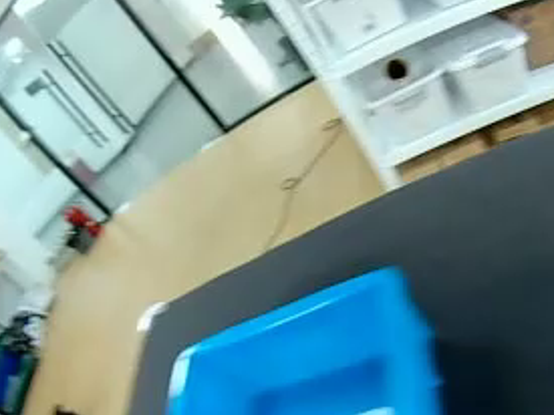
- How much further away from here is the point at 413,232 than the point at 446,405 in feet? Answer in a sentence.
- The point at 413,232 is 0.4 ft farther back.
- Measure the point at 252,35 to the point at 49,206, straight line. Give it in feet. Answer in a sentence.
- That's roughly 9.0 ft.
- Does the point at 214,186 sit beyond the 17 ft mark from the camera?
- Nope
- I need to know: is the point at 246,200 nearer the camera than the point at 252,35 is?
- Yep
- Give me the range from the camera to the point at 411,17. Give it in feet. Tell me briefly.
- 4.2 ft from the camera.
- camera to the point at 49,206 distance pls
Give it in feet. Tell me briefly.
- Somewhere near 13.6 ft.
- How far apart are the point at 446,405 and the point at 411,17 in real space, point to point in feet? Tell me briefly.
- About 4.4 ft, straight-line.
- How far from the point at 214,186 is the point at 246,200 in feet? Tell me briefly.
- roughly 1.7 ft
